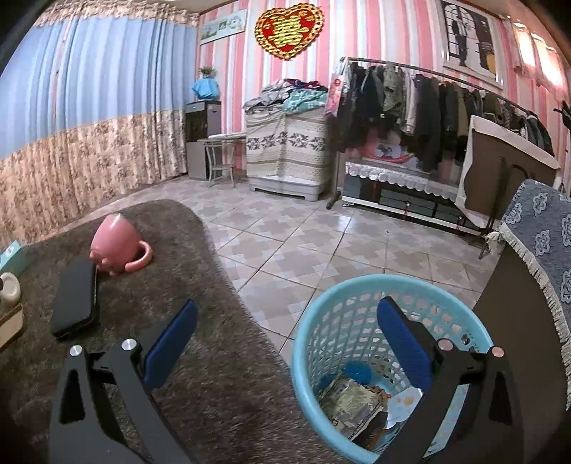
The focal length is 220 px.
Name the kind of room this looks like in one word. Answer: Bedroom
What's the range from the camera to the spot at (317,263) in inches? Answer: 45.4 inches.
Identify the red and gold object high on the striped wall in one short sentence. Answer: It is a heart-shaped wall decoration.
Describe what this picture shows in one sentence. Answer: A gripper with black fingers is over a dark bedspread and a round light-blue tub, in a tiled room with pink striped walls, a rack of hanging clothes and curtains.
